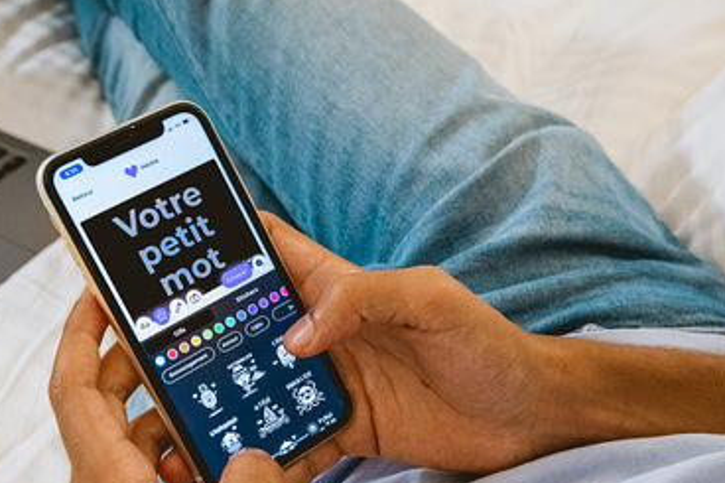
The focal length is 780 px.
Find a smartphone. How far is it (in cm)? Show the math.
Position in the image: (192, 288)
Edges: (109, 135), (286, 462)
Apparent size = √((286 − 109)² + (462 − 135)²) = 372 px
True size ≈ 13.6 cm
Depth = focal length × true size / apparent size = 780 × 13.6 / 372 = 28.5 cm
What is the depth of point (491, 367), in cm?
28.1
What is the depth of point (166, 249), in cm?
28.1
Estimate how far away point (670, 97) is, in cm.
41.6
